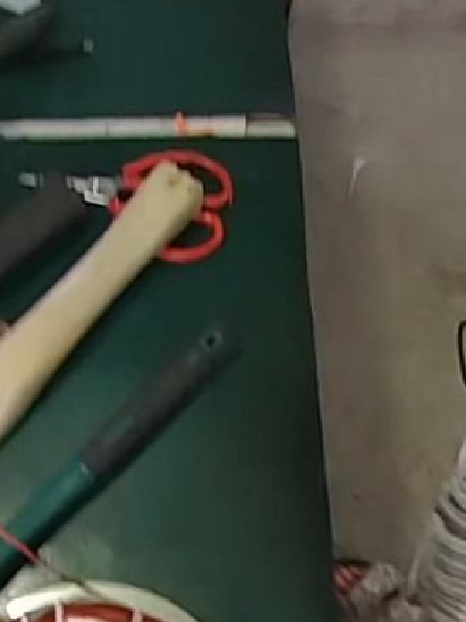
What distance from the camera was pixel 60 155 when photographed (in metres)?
0.64

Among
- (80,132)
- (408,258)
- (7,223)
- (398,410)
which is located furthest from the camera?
(408,258)

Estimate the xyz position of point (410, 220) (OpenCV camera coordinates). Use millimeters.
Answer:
(317, -162, 1480)

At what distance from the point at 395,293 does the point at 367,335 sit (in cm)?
9.7

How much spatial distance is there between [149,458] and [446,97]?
1.40 metres

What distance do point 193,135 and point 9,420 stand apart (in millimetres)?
271

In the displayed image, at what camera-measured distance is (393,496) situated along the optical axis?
4.103ft

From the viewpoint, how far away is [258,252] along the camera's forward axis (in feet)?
2.02

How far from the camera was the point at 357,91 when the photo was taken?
65.81 inches

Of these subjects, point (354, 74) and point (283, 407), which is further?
point (354, 74)

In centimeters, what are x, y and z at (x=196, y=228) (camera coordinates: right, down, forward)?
(-2.8, -6.1, 61.0)

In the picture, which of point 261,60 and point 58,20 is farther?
point 261,60

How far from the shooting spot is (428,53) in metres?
1.71

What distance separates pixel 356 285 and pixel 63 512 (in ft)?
3.30

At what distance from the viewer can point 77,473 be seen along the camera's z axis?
51.3 centimetres

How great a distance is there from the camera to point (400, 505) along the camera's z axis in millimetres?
1244

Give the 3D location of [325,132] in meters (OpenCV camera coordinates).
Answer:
(0.179, -0.348, 1.608)

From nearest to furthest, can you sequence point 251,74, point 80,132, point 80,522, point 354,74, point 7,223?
point 80,522, point 7,223, point 80,132, point 251,74, point 354,74

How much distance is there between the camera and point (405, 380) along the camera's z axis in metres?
1.35

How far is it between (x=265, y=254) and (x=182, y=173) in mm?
88

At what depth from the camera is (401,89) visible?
5.616 feet

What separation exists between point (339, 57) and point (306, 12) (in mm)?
110

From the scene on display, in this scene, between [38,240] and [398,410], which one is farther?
[398,410]
